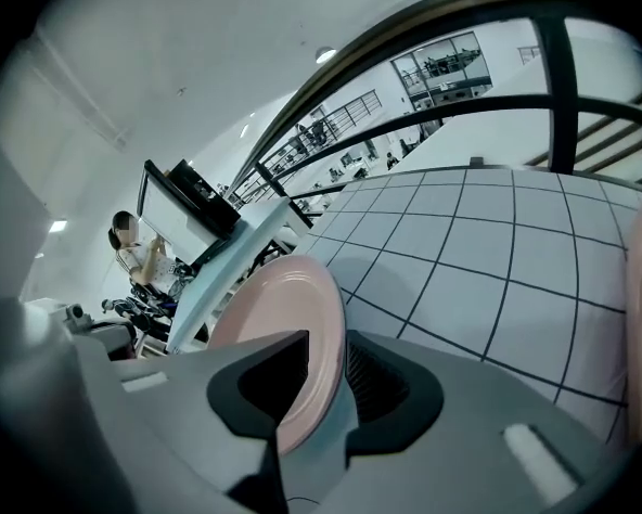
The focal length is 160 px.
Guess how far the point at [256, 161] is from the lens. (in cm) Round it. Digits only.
93

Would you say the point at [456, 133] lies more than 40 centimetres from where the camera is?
yes

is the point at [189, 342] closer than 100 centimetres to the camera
yes

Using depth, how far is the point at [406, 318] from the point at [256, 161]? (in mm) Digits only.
1163

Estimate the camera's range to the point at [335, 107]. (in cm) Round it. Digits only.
409

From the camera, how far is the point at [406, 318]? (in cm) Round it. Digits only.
13

